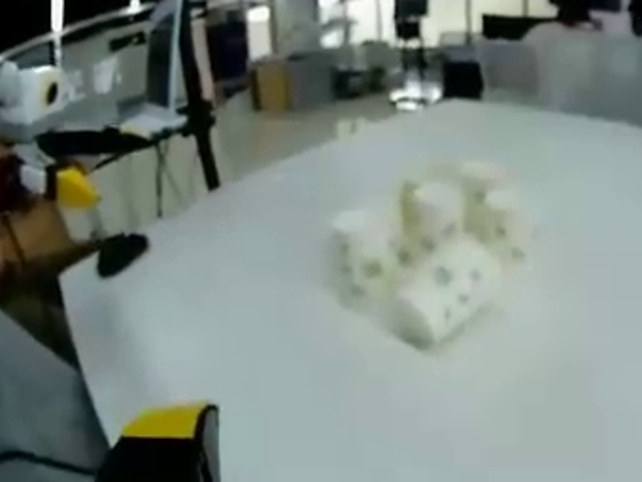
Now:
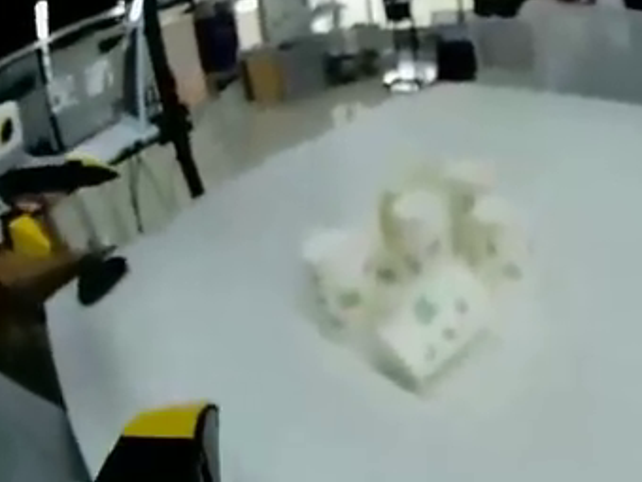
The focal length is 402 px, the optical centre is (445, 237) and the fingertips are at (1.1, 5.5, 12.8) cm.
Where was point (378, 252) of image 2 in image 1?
[398, 233]
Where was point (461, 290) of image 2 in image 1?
[475, 262]
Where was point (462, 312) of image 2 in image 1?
[476, 280]
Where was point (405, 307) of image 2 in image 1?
[423, 275]
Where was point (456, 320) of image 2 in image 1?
[470, 287]
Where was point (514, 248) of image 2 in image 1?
[521, 236]
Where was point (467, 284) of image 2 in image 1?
[480, 257]
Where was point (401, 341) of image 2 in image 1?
[421, 301]
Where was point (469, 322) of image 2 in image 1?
[481, 290]
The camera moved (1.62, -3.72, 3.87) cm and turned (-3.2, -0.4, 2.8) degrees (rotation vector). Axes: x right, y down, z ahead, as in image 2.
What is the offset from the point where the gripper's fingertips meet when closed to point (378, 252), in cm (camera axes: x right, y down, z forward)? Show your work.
Same point in image 1: (398, 233)
Lens distortion: small
Corrected for the turn = (398, 233) rotated by (3.2, 0.4, -2.8) degrees = (400, 213)
Disparity in y = 213 - 252 = -39 px
Pixels from centre = 213 - 237 = -24 px
Depth = (focal length · move down - pixels from centre · move ahead) / disparity = (402 · (-3.72) - (-24) · 3.87) / (-39) = (-1495.44 - (-92.88)) / (-39) = -1402.56 / (-39) = 36.0 cm
Right of the camera = (x - centre x) · depth / focal length = (378 - 445) · 36.0 / 402 = -6.0 cm
Down from the camera = (y - centre y) · depth / focal length = (252 - 237) · 36.0 / 402 = 1.3 cm
Offset = (right, down, depth) - fingertips = (-6.0, 1.3, 36.0) - (1.1, 5.5, 12.8) = (-7.1, -4.2, 23.2) cm
Between the fingers? no
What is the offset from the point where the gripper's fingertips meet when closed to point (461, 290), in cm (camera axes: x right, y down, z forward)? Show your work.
Same point in image 1: (475, 262)
Lens distortion: small
Corrected for the turn = (475, 262) rotated by (3.2, 0.4, -2.8) degrees = (478, 238)
Disparity in y = 238 - 290 = -52 px
Pixels from centre = 238 - 237 = 1 px
Depth = (focal length · move down - pixels from centre · move ahead) / disparity = (402 · (-3.72) - 1 · 3.87) / (-52) = (-1495.44 - 3.87) / (-52) = -1499.31 / (-52) = 28.8 cm
Right of the camera = (x - centre x) · depth / focal length = (461 - 445) · 28.8 / 402 = 1.1 cm
Down from the camera = (y - centre y) · depth / focal length = (290 - 237) · 28.8 / 402 = 3.8 cm
Offset = (right, down, depth) - fingertips = (1.1, 3.8, 28.8) - (1.1, 5.5, 12.8) = (0.0, -1.7, 16.0) cm
Between the fingers? no
